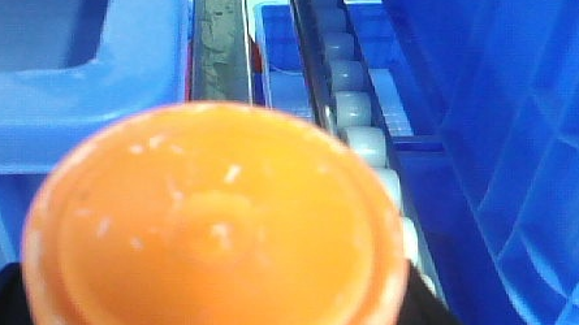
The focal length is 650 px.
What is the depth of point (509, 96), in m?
0.280
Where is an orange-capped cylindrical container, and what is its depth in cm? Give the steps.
Position in the image: (215, 265)
Edges: (26, 281), (405, 281)
Apparent size = 405 − 26 = 379 px
Actual size ≈ 4.5 cm
Distance from the camera = focal length × actual size / apparent size = 650 × 4.5 / 379 = 7.7 cm
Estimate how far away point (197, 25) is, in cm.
40.4
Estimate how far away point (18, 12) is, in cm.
45.8
